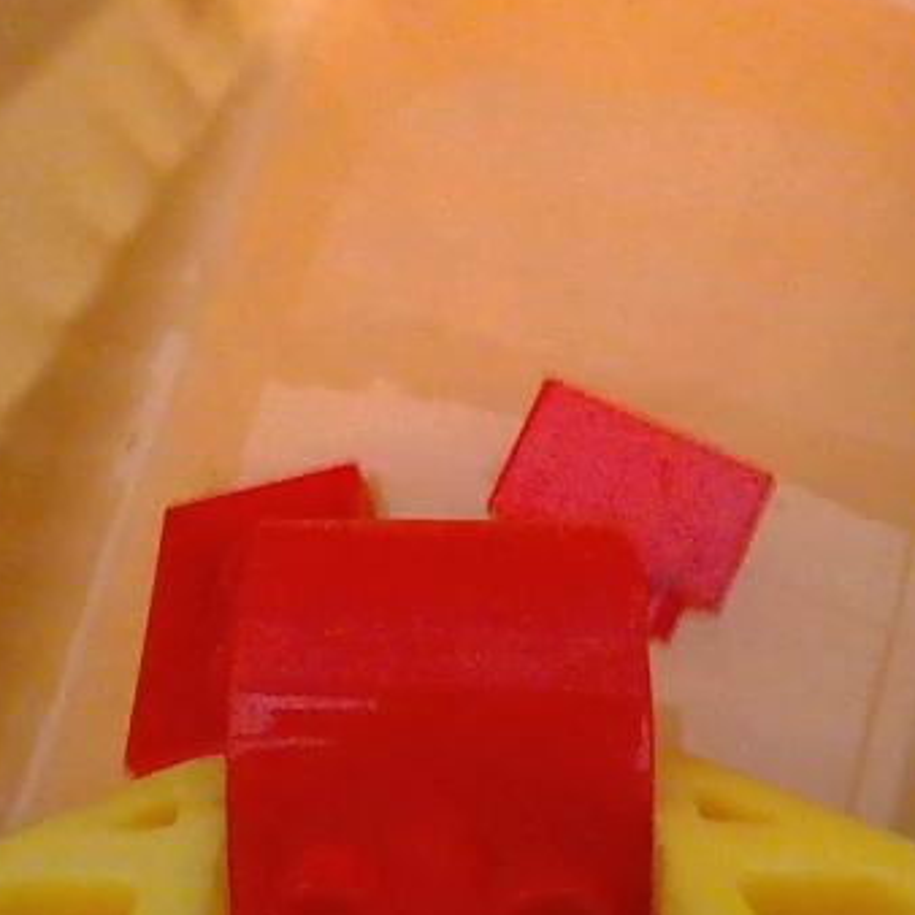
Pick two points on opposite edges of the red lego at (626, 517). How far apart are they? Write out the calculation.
Real size ≈ 3.1 cm
Endpoints: (508, 465), (738, 566)
Size in pixels = sqrt((738 - 508)^2 + (566 - 465)^2) = 251 px
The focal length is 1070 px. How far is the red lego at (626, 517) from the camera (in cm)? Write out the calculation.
Depth = focal length * real size / size in pixels = 1070 * 3.1 / 251 = 13.2 cm
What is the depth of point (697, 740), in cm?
15.5
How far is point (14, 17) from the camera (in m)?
0.135
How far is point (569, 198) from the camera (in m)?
0.176
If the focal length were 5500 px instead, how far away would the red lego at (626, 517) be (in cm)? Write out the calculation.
Depth = focal length * real size / size in pixels = 5500 * 3.1 / 251 = 67.9 cm
